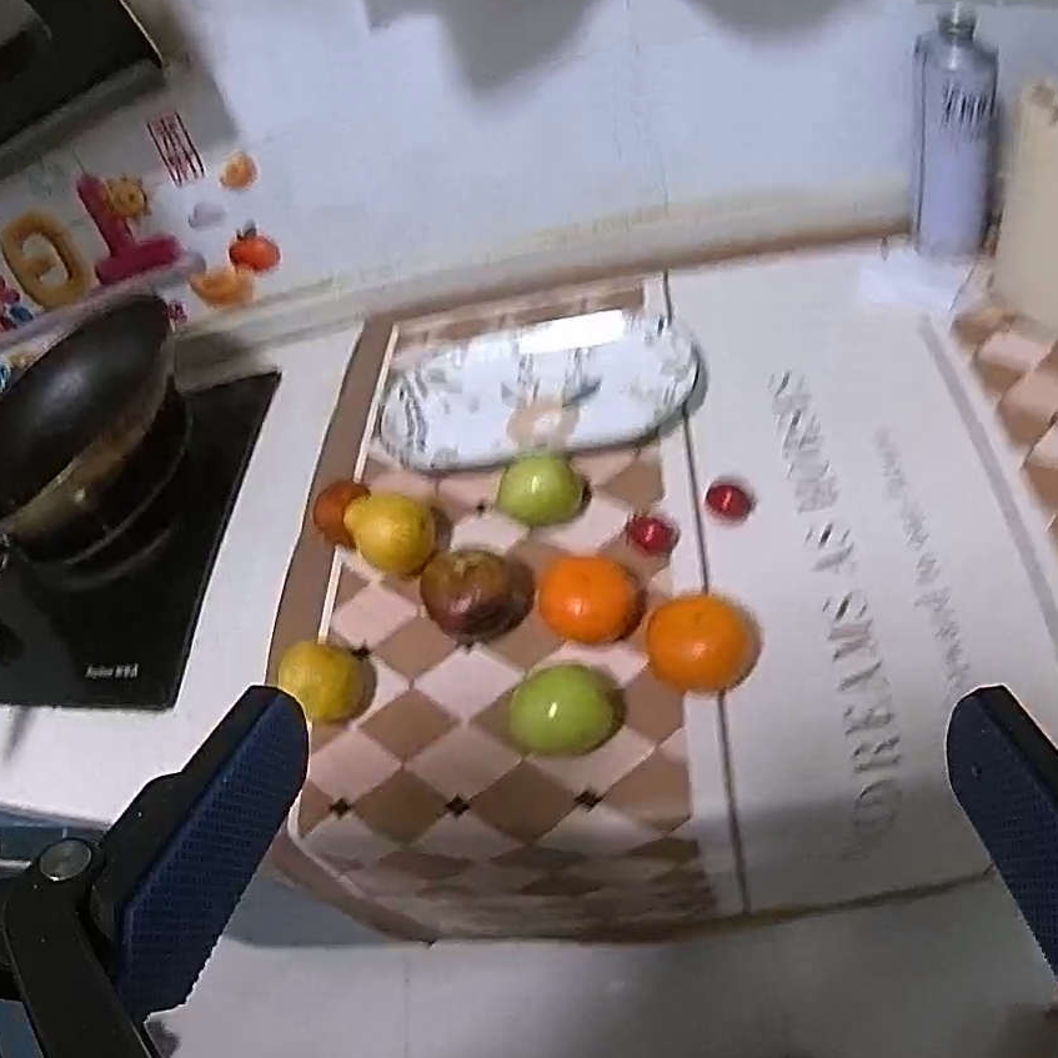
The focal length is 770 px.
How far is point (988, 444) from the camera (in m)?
0.548
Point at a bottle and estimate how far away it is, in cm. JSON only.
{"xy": [954, 136], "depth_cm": 60.1}
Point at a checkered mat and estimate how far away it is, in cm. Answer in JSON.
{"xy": [509, 798], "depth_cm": 43.8}
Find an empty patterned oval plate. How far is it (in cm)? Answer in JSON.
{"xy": [546, 389], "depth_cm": 66.7}
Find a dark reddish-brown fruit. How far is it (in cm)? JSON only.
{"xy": [477, 592], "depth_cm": 48.6}
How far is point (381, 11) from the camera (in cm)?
57.2
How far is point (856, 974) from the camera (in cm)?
91.2
